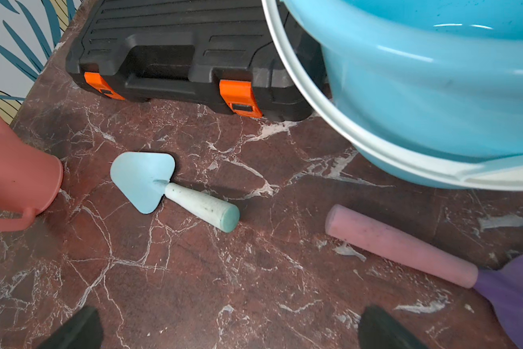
Q1. Moving the pink handle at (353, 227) the greatest distance sideways to touch a side border, which border, right or left, would it touch?
A1. left

Q2. Fill the blank with right or left so the sentence is incorrect for the camera view: 'The gripper is not to the ___ of the pink handle.'
A2. left

